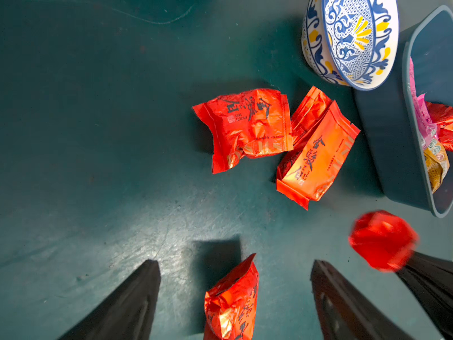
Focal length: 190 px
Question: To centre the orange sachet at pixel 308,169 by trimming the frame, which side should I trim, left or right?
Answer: Left.

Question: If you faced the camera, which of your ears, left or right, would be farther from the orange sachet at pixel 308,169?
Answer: Right.

